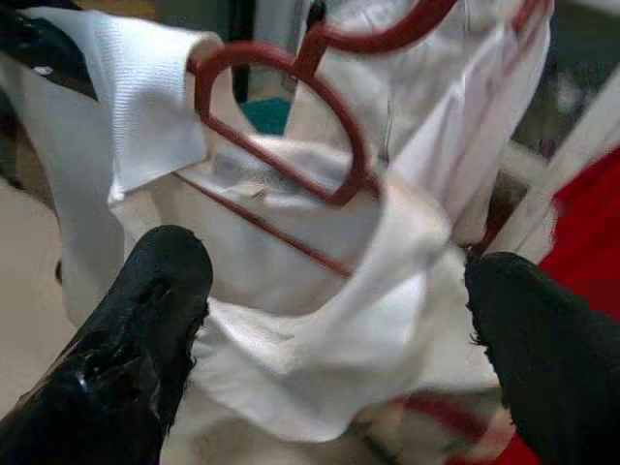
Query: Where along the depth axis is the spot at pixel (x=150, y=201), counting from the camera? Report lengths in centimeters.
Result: 21.2 cm
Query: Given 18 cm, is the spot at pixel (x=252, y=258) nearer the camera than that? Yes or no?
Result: no
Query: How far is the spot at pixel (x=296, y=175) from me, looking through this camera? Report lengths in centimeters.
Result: 19.1 cm
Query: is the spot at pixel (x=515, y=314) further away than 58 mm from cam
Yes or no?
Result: yes
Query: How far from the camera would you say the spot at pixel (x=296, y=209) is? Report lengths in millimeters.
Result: 204 mm
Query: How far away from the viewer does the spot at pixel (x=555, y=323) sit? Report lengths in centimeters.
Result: 7.2 cm
